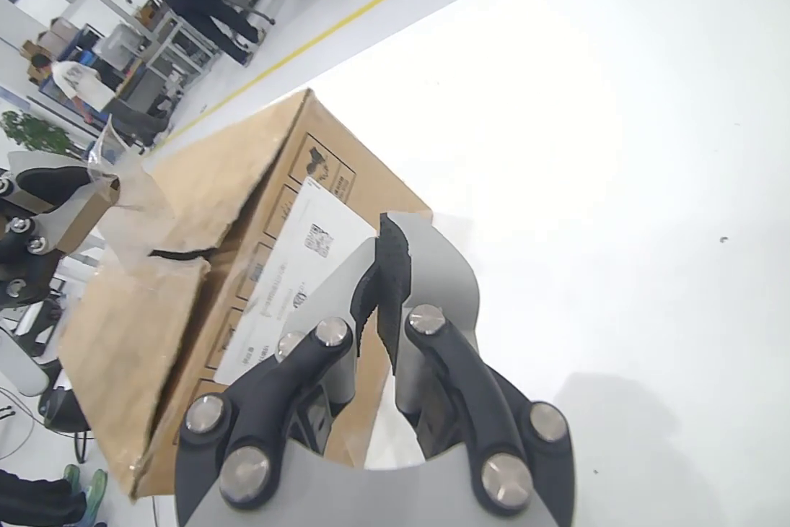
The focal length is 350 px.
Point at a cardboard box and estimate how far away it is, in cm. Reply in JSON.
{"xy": [145, 339], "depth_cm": 19.9}
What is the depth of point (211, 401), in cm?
7.1
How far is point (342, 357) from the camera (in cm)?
8.2
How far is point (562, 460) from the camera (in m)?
0.06
